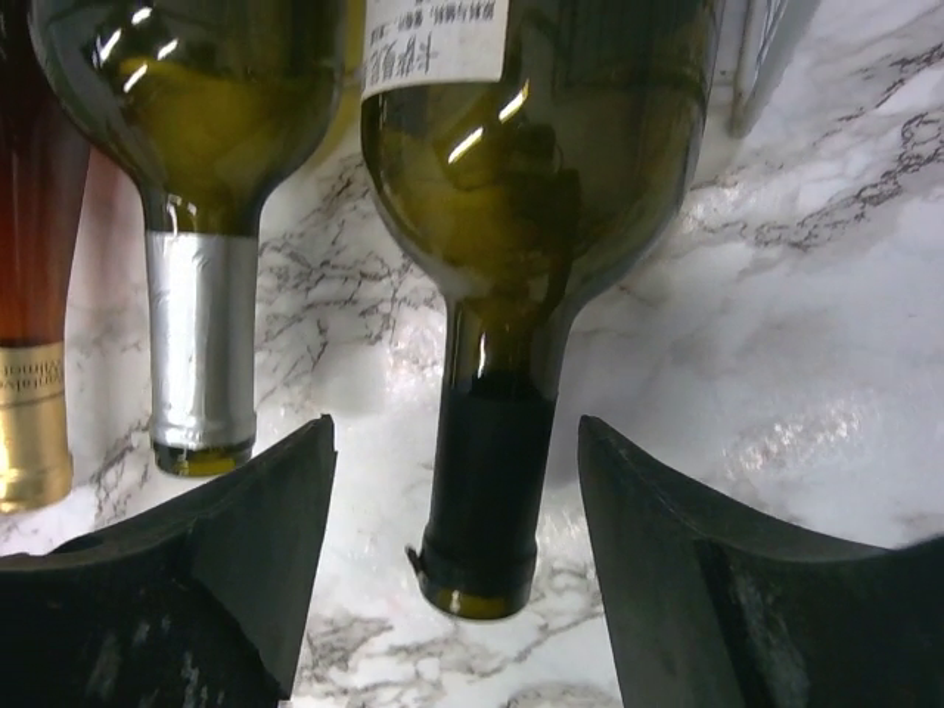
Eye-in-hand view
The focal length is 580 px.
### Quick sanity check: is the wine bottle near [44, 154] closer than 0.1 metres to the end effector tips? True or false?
false

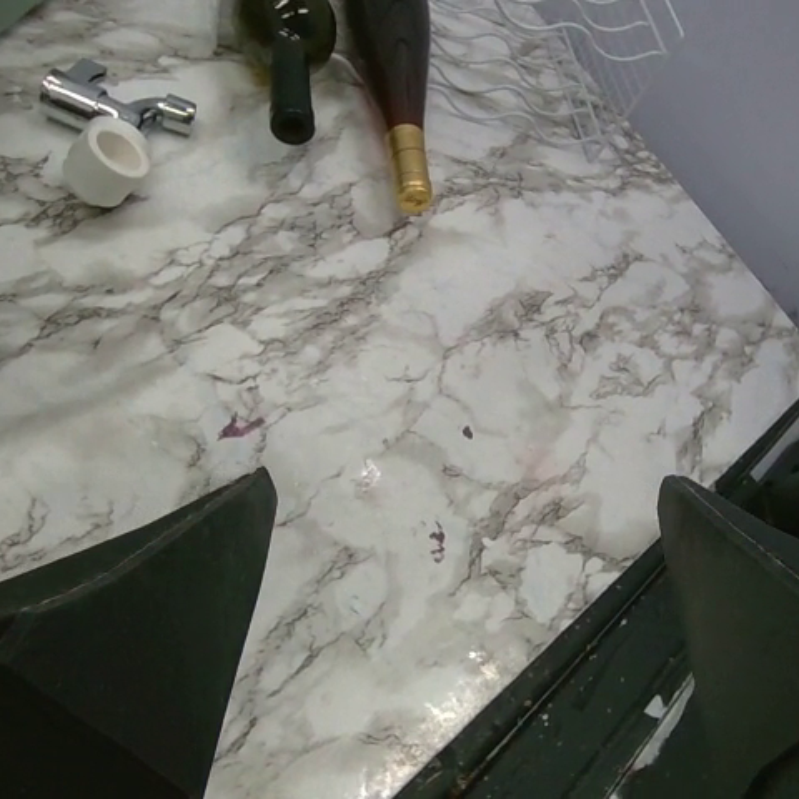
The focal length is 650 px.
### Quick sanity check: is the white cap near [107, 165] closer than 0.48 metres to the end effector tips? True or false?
true

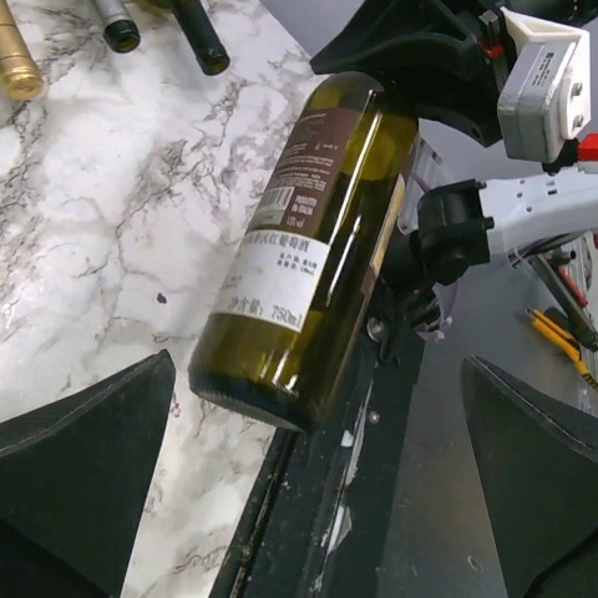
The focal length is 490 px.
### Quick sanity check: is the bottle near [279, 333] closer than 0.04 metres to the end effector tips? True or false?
false

